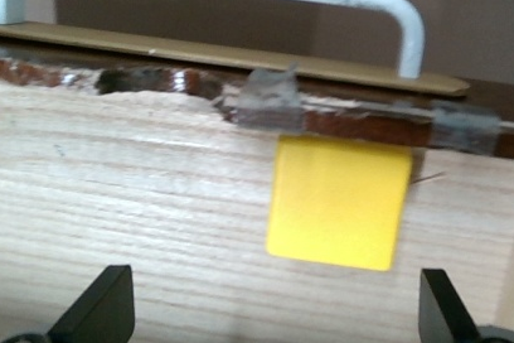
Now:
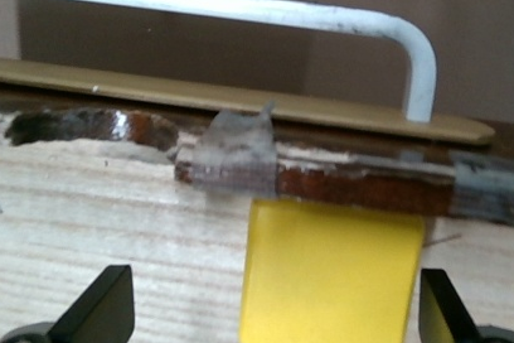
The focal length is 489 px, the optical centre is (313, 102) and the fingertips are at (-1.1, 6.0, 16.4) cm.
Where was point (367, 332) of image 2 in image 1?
[366, 241]
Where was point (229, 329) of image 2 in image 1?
[253, 251]
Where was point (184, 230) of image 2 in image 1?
[215, 169]
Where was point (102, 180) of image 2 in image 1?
[147, 128]
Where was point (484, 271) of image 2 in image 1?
[461, 202]
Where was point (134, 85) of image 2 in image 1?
[179, 48]
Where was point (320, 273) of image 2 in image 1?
[330, 196]
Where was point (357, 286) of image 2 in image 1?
[359, 206]
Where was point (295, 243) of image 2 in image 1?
[312, 170]
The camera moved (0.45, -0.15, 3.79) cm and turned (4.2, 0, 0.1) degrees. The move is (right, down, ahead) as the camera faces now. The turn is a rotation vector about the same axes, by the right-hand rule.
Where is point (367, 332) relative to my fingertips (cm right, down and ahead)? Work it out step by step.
Same point in image 1: (366, 241)
Lens distortion: small
Without the rotation = (366, 241) rotated by (-4.2, 0, -0.1) degrees = (368, 281)
Parallax in y = 281 - 332 = -51 px
Pixels from centre = 281 - 102 = 179 px
Depth = (focal length * move down - pixels from centre * move ahead) / parallax = (489 * (-0.15) - 179 * 3.79) / (-51) = (-73.35 - 678.41) / (-51) = -751.76 / (-51) = 14.7 cm
Right of the camera = (x - centre x) * depth / focal length = (367 - 313) * 14.7 / 489 = 1.6 cm
Down from the camera = (y - centre y) * depth / focal length = (332 - 102) * 14.7 / 489 = 6.9 cm
From the fingertips = (right, down, depth) - fingertips = (1.6, 6.9, 14.7) - (-1.1, 6.0, 16.4) = (2.7, 0.9, -1.7) cm
If I closed now, would that point be between the fingertips? maybe
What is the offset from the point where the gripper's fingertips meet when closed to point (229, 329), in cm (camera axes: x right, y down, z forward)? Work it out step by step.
Same point in image 1: (253, 251)
Lens distortion: small
Without the rotation = (253, 251) rotated by (-4.2, 0, -0.1) degrees = (252, 291)
Parallax in y = 291 - 329 = -38 px
Pixels from centre = 291 - 102 = 189 px
Depth = (focal length * move down - pixels from centre * move ahead) / parallax = (489 * (-0.15) - 189 * 3.79) / (-38) = (-73.35 - 716.31) / (-38) = -789.66 / (-38) = 20.8 cm
Right of the camera = (x - centre x) * depth / focal length = (229 - 313) * 20.8 / 489 = -3.6 cm
Down from the camera = (y - centre y) * depth / focal length = (329 - 102) * 20.8 / 489 = 9.7 cm
From the fingertips = (right, down, depth) - fingertips = (-3.6, 9.7, 20.8) - (-1.1, 6.0, 16.4) = (-2.5, 3.7, 4.4) cm
If I closed now, would that point be between the fingertips? no
